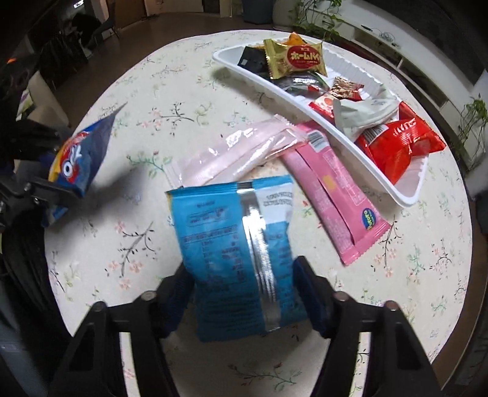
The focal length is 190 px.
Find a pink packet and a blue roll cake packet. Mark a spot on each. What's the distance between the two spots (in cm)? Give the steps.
Pink packet: pixel (354, 207), depth ≈ 11.9 cm
Blue roll cake packet: pixel (231, 228), depth ≈ 9.6 cm
Gap across the image ≈ 8.8 cm
Depth gap = 11.9 − 9.6 = 2.3 cm
Distance = √(gap across the image² + depth gap²) = √(8.8² + 2.3²) = 9.1 cm
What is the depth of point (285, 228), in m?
0.100
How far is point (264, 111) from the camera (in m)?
0.172
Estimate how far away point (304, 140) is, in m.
0.135
